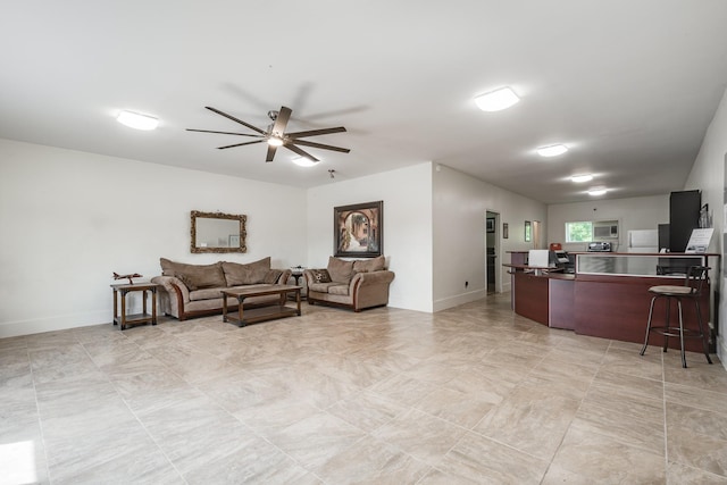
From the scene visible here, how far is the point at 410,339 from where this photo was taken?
4.05 m

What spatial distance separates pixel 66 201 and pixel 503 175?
740cm

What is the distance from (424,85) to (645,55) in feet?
5.33

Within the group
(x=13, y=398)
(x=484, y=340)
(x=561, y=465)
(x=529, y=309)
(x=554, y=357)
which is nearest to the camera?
(x=561, y=465)

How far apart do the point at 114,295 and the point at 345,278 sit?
3.75m

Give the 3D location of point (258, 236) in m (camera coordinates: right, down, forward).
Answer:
(-2.25, -0.12, 7.08)

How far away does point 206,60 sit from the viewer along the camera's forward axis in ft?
8.24

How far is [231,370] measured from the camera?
3033mm

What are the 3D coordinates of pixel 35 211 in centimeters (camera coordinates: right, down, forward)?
(-455, -43, 458)

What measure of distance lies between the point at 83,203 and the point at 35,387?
10.7ft

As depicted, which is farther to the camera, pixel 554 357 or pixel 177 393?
pixel 554 357

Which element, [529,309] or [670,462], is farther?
[529,309]

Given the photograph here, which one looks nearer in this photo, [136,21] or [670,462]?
[670,462]

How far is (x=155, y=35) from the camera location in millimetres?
2225

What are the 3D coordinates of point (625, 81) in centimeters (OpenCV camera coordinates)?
(225, -139, 284)

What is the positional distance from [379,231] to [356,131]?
105 inches

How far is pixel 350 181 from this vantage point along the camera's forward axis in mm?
7047

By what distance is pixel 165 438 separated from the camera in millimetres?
1945

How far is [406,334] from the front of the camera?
14.0 ft

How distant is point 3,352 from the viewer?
3.66 metres

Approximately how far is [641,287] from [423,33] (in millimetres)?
3786

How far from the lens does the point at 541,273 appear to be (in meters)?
5.09

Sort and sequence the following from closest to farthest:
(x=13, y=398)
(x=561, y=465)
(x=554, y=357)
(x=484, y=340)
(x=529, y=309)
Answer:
(x=561, y=465) < (x=13, y=398) < (x=554, y=357) < (x=484, y=340) < (x=529, y=309)
